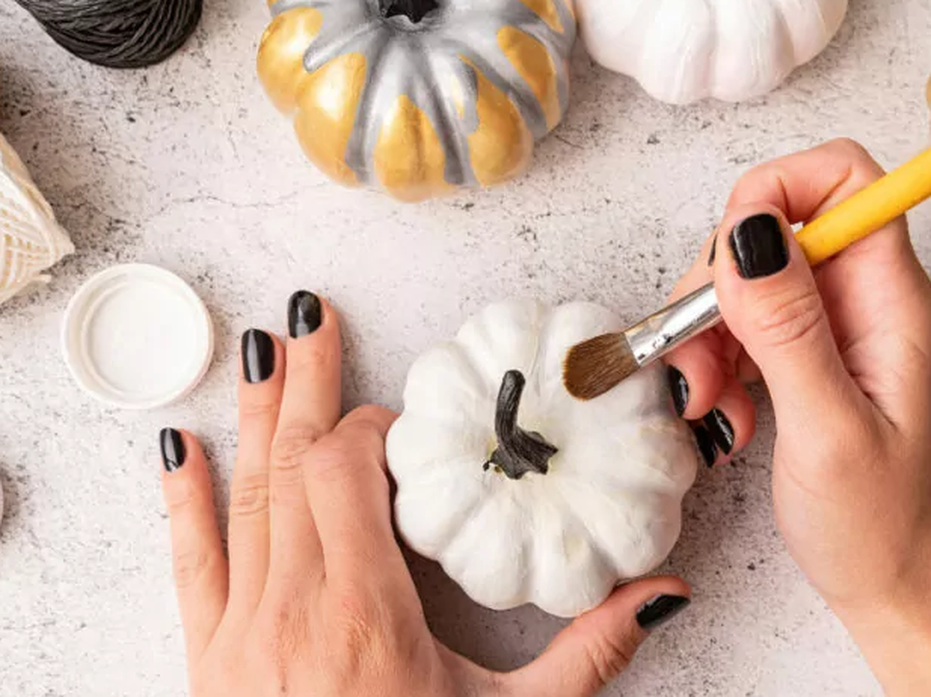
Q: The white pumpkin seen at (534, 462) — depth?
A: Approximately 32.7 centimeters.
Q: Distance of pixel (181, 308) from the lens?
A: Approximately 40.1 centimeters.
Q: hey which is further back, pixel (231, 181) or pixel (919, 311)
A: Pixel (231, 181).
Q: Can you estimate how far pixel (919, 311) is from the white pumpkin seen at (534, 462)?
A: Approximately 10.1 centimeters.
Q: Estimate depth: pixel (506, 510).
A: Approximately 34.1 centimeters.
Q: In the actual world, pixel (181, 308) is how far from pixel (506, 510)?
A: Approximately 12.8 centimeters.
